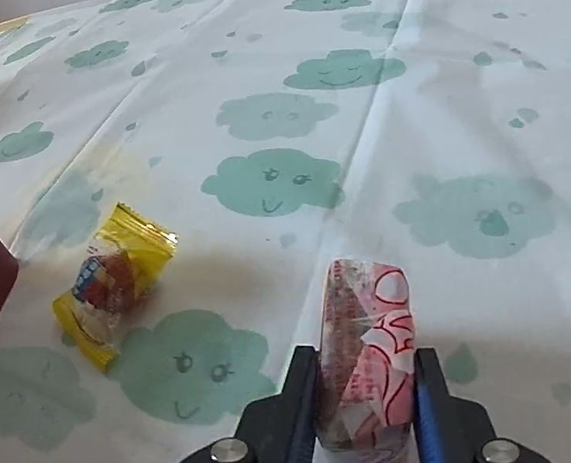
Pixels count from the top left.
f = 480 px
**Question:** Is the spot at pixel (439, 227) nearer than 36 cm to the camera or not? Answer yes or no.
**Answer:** yes

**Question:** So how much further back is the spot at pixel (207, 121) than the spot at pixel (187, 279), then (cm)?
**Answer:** about 7.3 cm

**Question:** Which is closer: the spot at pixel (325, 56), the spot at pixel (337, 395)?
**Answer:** the spot at pixel (337, 395)

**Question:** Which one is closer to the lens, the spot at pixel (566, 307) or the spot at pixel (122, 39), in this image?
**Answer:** the spot at pixel (566, 307)

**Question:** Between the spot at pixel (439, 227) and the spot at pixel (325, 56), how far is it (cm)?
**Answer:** about 15.5 cm

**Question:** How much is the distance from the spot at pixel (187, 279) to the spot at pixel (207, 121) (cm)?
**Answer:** about 10.8 cm

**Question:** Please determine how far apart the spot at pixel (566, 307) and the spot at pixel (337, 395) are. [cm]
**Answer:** about 9.6 cm

